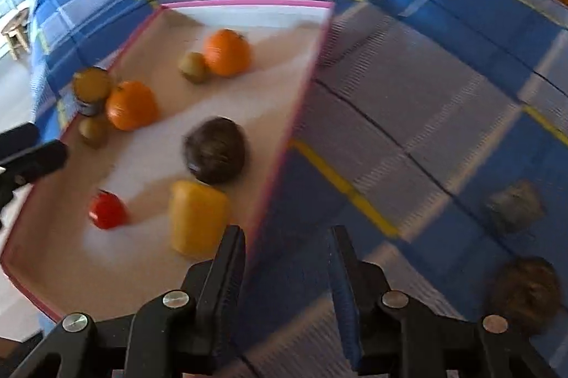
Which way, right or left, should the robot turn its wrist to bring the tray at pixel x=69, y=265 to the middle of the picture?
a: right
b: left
b
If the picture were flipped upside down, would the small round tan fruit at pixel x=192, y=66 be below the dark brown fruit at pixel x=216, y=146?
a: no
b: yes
b
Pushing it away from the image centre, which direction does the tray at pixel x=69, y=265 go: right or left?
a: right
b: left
b
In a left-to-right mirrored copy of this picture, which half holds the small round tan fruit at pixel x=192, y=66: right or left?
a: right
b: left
a
